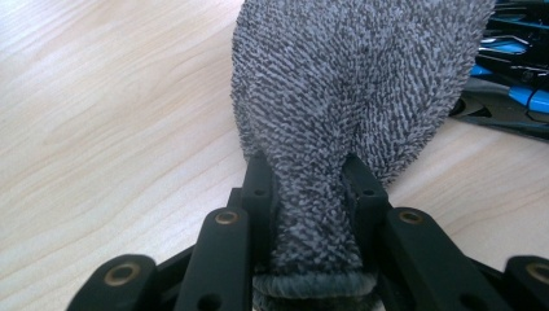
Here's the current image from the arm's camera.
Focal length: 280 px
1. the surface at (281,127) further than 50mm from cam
Yes
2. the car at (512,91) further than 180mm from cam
No
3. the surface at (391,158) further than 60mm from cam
Yes
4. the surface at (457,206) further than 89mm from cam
Yes
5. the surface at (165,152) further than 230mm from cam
No
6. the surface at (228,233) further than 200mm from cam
No
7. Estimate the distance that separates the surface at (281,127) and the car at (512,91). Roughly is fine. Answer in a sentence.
The surface at (281,127) and the car at (512,91) sit about 110mm from each other.
